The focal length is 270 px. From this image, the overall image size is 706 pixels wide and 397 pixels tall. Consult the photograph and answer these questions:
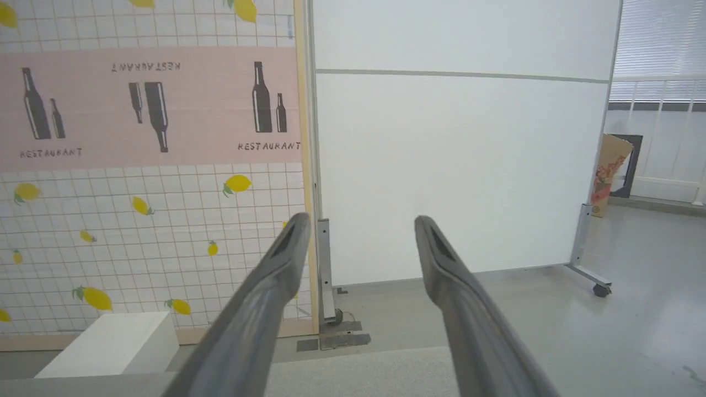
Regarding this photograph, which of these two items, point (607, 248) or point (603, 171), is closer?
point (607, 248)

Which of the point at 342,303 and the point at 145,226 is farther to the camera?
the point at 342,303

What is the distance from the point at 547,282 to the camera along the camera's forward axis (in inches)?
48.11

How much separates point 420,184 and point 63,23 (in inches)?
44.90

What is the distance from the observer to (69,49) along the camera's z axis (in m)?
0.65

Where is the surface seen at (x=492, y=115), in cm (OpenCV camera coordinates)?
(51.9, -30.5, 100.9)

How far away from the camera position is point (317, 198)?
99.3cm

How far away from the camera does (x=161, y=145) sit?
0.74 metres

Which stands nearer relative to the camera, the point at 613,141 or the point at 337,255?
the point at 337,255

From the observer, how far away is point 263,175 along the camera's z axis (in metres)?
0.80

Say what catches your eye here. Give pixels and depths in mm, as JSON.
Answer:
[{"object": "lemon-printed grid wall covering", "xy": [138, 231], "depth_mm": 795}, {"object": "white wheeled partition panel", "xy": [458, 166], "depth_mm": 1047}]

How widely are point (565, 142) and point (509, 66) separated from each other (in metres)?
0.39

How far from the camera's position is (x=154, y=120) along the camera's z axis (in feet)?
2.38

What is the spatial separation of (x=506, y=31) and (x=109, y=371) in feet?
5.10

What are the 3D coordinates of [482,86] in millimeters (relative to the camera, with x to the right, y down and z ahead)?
(468, -402, 978)

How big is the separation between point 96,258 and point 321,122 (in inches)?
32.37

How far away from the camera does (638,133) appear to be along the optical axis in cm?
210.3

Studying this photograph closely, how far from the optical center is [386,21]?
0.89m
